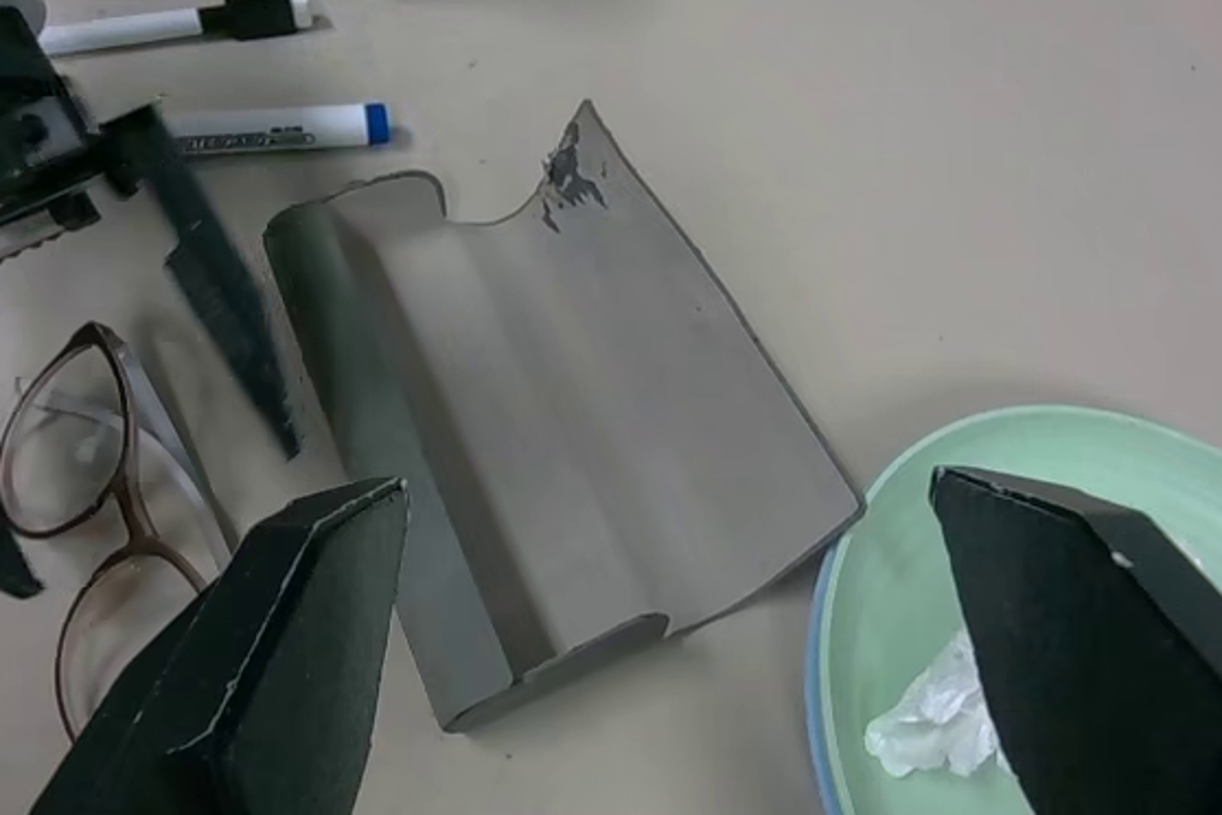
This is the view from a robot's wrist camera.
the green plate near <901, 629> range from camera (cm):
21.8
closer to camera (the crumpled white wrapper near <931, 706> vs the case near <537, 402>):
crumpled white wrapper
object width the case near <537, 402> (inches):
4.5
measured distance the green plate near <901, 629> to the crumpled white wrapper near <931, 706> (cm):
2.4
